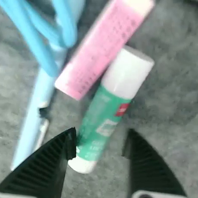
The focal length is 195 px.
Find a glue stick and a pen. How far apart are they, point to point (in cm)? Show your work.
Glue stick: pixel (117, 91), depth ≈ 11.6 cm
Pen: pixel (33, 117), depth ≈ 14.0 cm
Difference across the image ≈ 6.0 cm
Depth difference = 14.0 - 11.6 = 2.4 cm
Distance = √(difference across the image² + depth difference²) = √(6.0² + 2.4²) = 6.5 cm
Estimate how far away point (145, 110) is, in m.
0.136
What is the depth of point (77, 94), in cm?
12.5
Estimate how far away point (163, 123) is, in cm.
14.0
